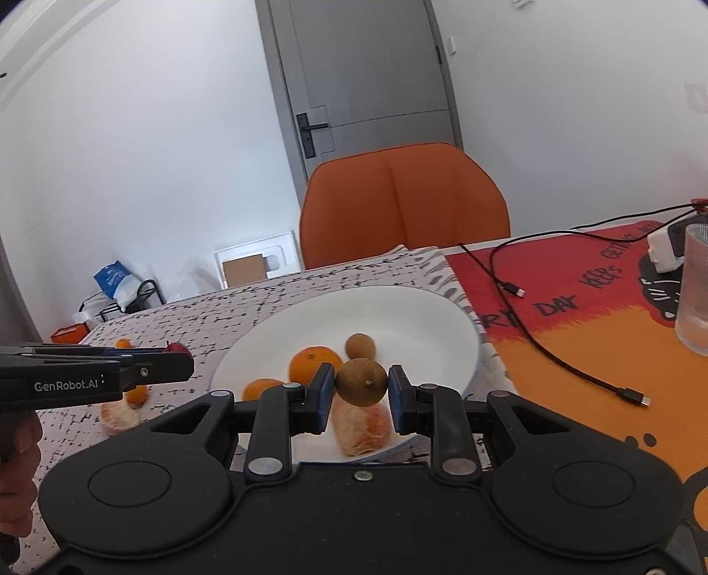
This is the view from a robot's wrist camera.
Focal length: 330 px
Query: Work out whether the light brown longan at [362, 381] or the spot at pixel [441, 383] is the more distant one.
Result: The spot at pixel [441, 383], I'd say.
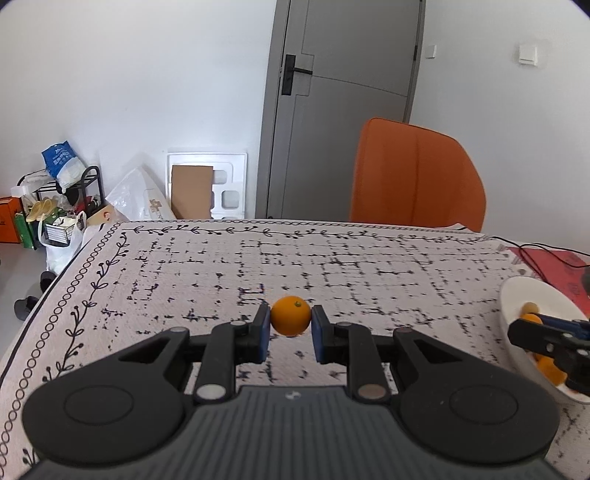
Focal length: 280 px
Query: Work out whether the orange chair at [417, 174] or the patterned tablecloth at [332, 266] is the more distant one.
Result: The orange chair, I'd say.
